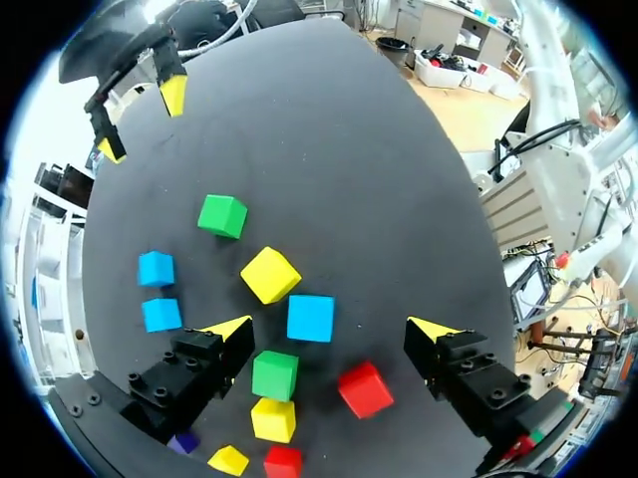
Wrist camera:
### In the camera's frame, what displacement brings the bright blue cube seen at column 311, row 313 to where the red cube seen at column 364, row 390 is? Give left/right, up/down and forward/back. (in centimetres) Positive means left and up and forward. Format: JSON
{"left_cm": -3.7, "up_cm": -5.7, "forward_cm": -1.6}

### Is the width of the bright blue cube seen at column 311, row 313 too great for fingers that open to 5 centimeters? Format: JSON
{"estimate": false}

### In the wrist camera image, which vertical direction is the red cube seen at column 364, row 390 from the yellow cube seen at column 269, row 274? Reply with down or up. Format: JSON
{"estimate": "down"}

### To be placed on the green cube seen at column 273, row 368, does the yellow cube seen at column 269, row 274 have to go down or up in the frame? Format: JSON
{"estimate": "down"}

